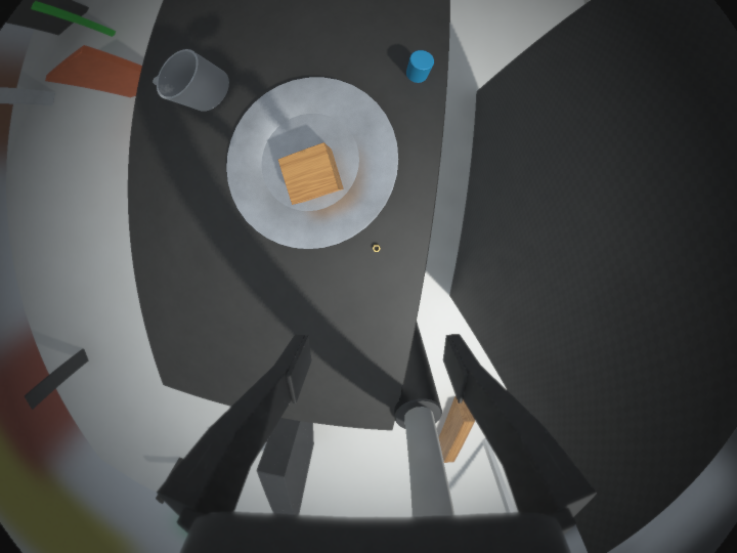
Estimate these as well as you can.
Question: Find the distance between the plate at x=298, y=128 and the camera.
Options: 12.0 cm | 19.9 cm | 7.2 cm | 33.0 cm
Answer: 33.0 cm

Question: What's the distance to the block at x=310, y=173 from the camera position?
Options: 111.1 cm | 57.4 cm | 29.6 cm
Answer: 29.6 cm

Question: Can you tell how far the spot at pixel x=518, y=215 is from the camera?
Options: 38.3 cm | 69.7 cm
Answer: 69.7 cm

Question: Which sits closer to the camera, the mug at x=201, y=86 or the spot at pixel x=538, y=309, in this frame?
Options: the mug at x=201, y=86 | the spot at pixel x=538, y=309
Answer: the mug at x=201, y=86

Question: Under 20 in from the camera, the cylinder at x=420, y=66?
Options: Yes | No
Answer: Yes

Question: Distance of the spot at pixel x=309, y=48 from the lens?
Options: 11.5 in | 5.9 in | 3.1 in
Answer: 11.5 in

